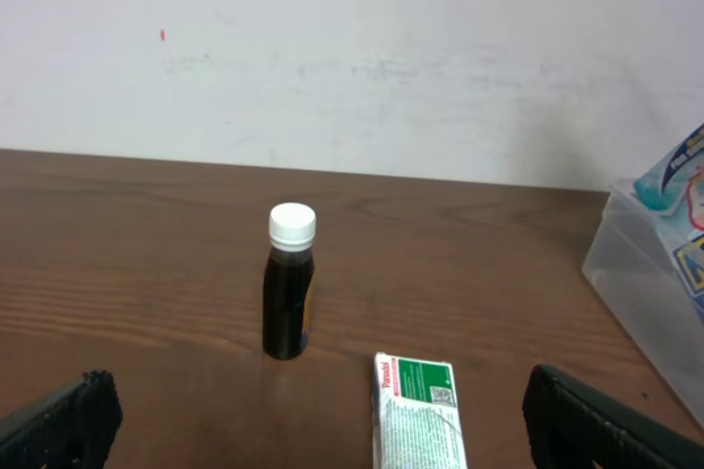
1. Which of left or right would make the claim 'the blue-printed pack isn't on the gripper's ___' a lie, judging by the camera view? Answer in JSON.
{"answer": "right"}
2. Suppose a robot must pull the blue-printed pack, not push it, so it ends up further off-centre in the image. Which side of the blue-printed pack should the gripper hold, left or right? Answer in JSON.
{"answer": "right"}
